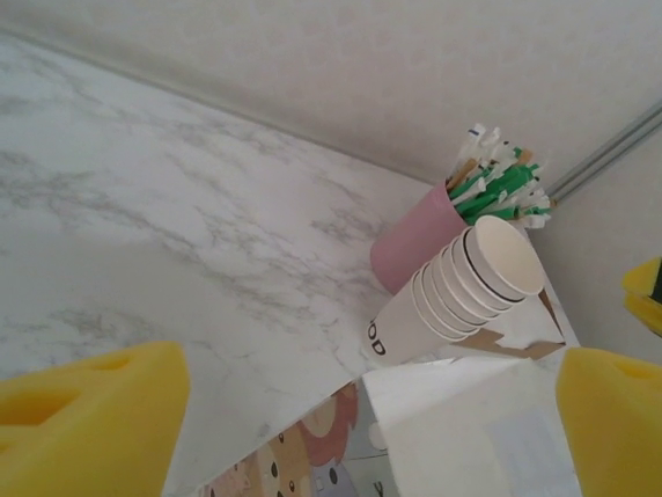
For this image, determine the depth of the white cup at [502, 257]. Round it. about 0.44 m
Determine whether the white cup at [502, 257] is narrower than 0.1 m. Answer yes or no. yes
